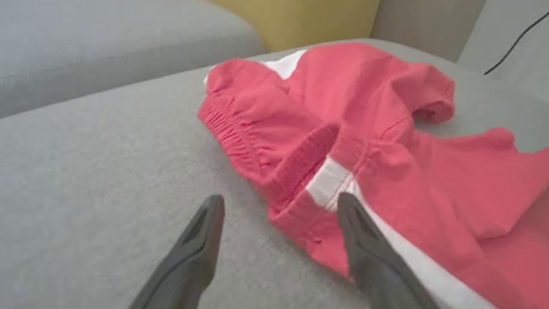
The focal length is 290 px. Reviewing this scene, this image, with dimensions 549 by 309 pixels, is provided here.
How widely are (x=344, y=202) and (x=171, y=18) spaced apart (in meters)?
0.605

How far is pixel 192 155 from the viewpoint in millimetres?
217

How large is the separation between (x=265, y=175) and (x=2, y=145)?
208 mm

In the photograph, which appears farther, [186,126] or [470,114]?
[470,114]

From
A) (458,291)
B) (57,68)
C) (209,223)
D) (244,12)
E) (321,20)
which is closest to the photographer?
(209,223)

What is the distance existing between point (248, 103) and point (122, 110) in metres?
0.145

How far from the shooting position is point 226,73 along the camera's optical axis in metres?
0.220

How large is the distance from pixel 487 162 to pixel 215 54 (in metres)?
0.506

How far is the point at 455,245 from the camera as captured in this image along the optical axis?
132 millimetres

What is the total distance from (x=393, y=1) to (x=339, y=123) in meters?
0.799

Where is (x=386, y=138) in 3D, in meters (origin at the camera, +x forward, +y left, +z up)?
(0.188, -0.072, 0.010)

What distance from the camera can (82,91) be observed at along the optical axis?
1.502 ft

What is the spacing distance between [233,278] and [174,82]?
243 mm

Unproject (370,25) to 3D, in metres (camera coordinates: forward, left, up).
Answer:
(0.816, -0.261, 0.350)

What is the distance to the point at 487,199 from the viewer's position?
0.203 metres

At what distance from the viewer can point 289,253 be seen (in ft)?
0.526

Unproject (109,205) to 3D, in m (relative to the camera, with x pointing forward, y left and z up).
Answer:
(0.173, 0.099, -0.030)

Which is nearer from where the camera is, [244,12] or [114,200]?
[114,200]

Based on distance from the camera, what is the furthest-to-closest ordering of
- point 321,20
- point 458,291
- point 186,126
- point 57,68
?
point 321,20
point 57,68
point 186,126
point 458,291

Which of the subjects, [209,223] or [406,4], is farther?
[406,4]

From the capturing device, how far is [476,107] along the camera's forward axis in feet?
1.160

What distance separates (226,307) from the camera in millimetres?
134

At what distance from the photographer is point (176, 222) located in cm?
16.8
